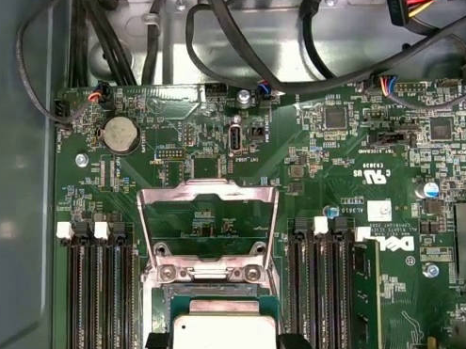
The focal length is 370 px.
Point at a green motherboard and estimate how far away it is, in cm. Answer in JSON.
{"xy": [369, 174], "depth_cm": 20.8}
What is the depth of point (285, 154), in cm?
21.2
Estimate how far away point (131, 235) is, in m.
0.212
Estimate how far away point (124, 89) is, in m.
0.220
